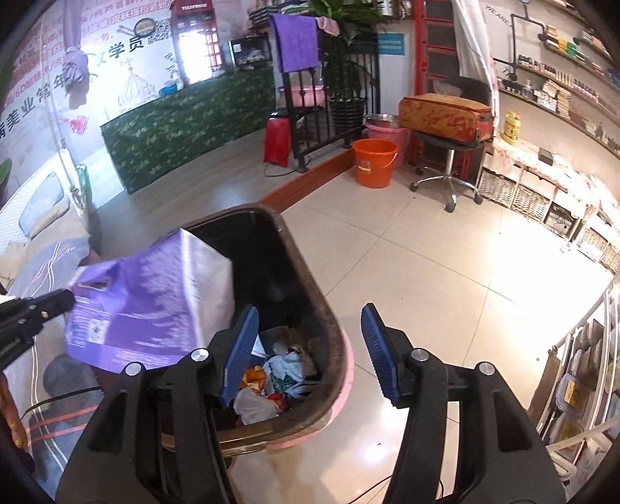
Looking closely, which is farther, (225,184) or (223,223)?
(225,184)

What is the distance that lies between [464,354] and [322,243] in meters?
0.79

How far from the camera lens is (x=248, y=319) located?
0.10 m

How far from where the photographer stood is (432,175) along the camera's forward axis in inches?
58.00

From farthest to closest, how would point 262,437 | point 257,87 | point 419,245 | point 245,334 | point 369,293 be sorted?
point 257,87
point 419,245
point 369,293
point 262,437
point 245,334

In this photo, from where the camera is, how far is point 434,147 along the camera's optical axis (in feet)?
4.79

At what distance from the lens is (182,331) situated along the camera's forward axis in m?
0.11

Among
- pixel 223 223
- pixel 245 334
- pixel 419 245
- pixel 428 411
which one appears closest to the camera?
pixel 428 411

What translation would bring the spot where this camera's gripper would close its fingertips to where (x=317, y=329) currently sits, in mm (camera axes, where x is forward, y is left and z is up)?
(79, -3, -33)

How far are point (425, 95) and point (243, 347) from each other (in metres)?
1.48

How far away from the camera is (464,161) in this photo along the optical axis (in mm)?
1330

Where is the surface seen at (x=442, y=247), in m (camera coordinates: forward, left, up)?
(1.029, -0.621, 0.021)

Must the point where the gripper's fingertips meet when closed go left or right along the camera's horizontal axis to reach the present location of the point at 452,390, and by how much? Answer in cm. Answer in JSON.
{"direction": "right", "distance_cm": 4.6}

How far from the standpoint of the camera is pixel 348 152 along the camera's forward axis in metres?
1.62

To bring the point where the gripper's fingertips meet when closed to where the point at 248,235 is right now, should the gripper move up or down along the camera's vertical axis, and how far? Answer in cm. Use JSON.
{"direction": "up", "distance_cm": 6.1}

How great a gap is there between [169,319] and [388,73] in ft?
7.09

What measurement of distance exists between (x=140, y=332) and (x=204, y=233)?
230 millimetres

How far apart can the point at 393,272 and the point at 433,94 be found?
1.06 meters

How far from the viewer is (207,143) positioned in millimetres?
2036

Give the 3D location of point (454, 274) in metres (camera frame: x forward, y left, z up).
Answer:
(0.913, -0.617, -0.096)

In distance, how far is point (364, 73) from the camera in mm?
1578

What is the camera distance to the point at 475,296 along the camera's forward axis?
816 millimetres

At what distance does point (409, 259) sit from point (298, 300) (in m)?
0.86

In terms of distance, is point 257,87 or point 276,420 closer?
point 276,420

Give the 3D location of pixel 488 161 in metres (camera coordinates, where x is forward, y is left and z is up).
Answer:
(1.117, -1.090, 0.565)

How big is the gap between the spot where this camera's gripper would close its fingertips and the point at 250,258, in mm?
262

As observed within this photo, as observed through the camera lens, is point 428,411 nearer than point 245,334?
Yes
